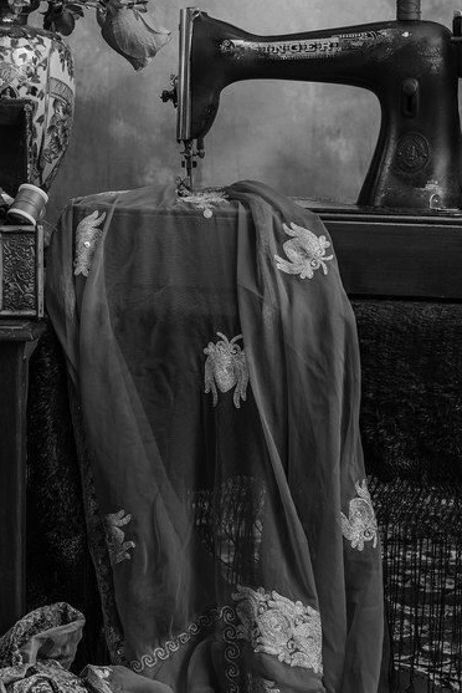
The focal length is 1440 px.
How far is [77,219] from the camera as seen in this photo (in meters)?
2.37

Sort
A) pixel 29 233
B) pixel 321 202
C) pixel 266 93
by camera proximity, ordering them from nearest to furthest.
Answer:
1. pixel 29 233
2. pixel 321 202
3. pixel 266 93

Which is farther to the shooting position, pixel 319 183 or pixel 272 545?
pixel 319 183

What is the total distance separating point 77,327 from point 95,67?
9.76ft

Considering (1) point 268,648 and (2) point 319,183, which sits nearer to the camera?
(1) point 268,648

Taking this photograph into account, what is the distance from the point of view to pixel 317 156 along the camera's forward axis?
5.23m

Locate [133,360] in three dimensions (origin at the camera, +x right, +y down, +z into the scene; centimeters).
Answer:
(-16, 2, 234)

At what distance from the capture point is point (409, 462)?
7.84 ft

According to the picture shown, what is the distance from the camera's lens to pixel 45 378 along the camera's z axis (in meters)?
2.34

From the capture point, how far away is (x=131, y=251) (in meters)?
2.36

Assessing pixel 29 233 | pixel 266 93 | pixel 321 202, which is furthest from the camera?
pixel 266 93

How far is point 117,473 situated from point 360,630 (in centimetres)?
47

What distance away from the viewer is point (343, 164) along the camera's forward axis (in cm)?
526

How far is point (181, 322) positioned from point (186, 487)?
10.6 inches

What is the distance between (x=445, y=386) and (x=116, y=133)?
9.98 feet

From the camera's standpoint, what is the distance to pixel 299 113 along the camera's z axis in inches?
205

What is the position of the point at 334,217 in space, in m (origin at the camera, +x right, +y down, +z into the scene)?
(0.17, -0.22, 2.43)

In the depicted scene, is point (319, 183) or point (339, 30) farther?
point (319, 183)

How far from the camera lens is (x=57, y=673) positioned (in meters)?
2.12

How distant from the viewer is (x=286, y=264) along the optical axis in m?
2.32

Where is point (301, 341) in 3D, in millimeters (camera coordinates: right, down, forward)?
(112, -8, 2302)

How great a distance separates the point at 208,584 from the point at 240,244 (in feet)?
1.85

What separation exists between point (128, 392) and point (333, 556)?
0.42 m
